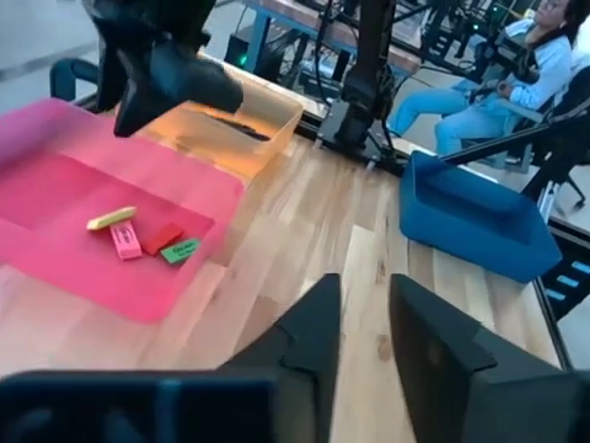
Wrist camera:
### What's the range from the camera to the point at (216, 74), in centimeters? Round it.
I'd say 27 centimeters.

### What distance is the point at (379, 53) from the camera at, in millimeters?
Approximately 594 millimeters.

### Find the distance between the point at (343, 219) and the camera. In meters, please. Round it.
It's 0.60 meters away.

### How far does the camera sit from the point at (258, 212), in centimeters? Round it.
55 centimeters, roughly.

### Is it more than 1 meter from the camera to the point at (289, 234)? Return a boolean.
false

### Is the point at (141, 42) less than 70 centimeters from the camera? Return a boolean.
true

